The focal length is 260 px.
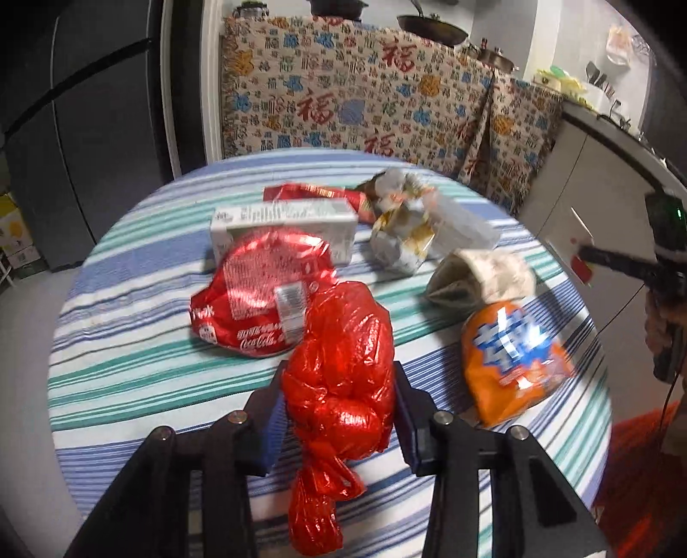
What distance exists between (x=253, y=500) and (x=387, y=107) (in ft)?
3.27

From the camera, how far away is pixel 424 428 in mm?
74

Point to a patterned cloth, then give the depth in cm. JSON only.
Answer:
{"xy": [365, 90], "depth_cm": 66.5}

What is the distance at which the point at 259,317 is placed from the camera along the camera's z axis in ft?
0.55

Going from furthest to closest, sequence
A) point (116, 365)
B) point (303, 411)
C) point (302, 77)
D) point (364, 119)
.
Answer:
point (364, 119), point (302, 77), point (116, 365), point (303, 411)

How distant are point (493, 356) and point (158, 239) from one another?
0.34 meters

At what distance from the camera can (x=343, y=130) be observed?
2.530ft

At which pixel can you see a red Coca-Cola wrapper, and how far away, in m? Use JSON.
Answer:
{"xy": [253, 292], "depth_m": 0.167}

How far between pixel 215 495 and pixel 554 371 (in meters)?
0.21

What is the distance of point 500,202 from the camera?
2.802 feet

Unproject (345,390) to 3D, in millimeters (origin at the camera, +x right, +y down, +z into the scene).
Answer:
(2, 36, 97)

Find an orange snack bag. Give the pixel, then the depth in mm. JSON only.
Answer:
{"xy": [511, 361], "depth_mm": 147}

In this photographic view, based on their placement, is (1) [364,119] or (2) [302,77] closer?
(2) [302,77]

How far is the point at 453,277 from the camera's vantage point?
0.20 m

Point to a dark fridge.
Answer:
(86, 129)

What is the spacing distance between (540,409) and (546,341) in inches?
3.09

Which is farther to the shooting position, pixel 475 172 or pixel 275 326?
pixel 475 172

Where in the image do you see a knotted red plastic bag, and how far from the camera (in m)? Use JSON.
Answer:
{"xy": [339, 374], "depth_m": 0.099}

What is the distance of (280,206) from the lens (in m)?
0.22

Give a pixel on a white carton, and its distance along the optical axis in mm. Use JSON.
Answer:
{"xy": [284, 225], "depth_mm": 201}

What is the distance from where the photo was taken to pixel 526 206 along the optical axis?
30.57 inches

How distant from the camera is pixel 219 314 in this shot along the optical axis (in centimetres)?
15.9

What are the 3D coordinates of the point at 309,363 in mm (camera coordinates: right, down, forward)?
(-12, 27, 102)
